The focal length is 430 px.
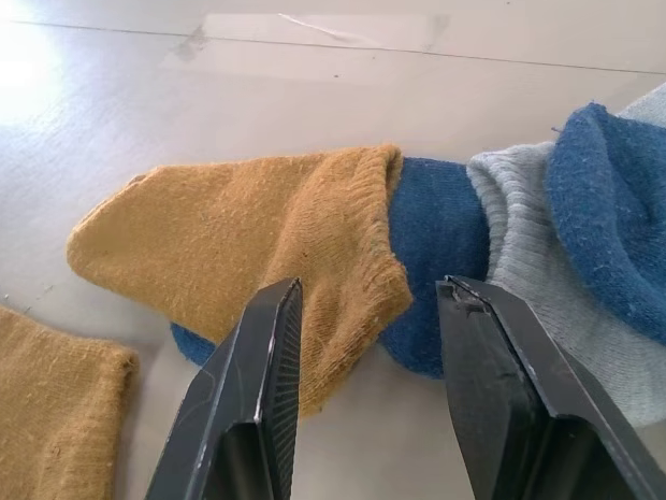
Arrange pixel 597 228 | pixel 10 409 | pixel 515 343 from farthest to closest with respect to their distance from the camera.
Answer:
pixel 10 409, pixel 597 228, pixel 515 343

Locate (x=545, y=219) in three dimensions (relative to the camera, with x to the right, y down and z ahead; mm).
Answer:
(60, -9, 120)

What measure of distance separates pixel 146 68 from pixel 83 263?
7.77 inches

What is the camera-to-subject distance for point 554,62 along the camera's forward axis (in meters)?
0.209

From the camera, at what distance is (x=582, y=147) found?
0.114 m

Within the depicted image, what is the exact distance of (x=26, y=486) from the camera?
0.452 feet

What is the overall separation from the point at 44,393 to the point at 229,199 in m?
0.099

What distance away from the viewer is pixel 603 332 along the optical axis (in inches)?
4.27

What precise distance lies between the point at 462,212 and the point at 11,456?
176 millimetres

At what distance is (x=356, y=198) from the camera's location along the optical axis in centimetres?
13.0

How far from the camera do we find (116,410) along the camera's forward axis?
14.7 centimetres

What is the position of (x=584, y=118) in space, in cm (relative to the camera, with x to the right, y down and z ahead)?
(7.2, -3.8, 12.0)

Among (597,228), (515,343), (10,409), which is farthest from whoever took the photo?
(10,409)

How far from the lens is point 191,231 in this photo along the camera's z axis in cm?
16.3

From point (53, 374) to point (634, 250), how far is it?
19.8cm

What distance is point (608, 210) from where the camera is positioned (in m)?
0.104

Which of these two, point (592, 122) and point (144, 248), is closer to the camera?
point (592, 122)

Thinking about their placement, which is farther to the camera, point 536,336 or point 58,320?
point 58,320

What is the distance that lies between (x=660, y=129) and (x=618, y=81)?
0.273 feet

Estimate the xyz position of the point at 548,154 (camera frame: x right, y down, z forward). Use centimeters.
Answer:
(6.6, -2.9, 12.9)

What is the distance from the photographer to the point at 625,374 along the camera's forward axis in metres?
0.107

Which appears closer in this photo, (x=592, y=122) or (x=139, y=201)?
(x=592, y=122)

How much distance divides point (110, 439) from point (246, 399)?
11.0cm
